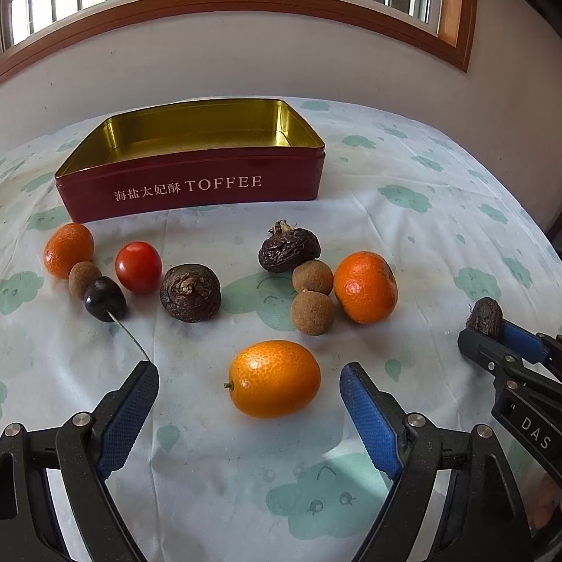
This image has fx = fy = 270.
Horizontal move in the image needed to bring the longan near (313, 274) to the red tomato near (137, 263): left.
The horizontal direction the dark wrinkled fruit near (190, 288) must move in the image to reach the longan is right.
